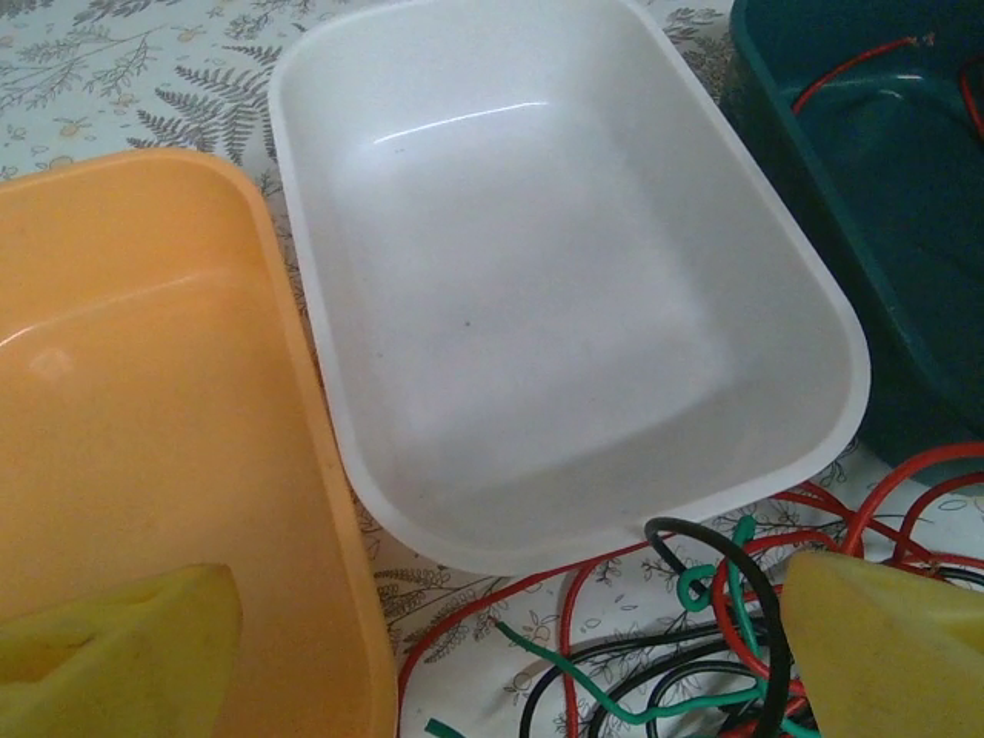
The oblong plastic tub near column 169, row 445 would end up on which side, left or right, if the picture were turned through 180°?
right
For a grab at the centre of this view, which way should the robot correct to get the oblong plastic tub near column 169, row 445, right or left?
left
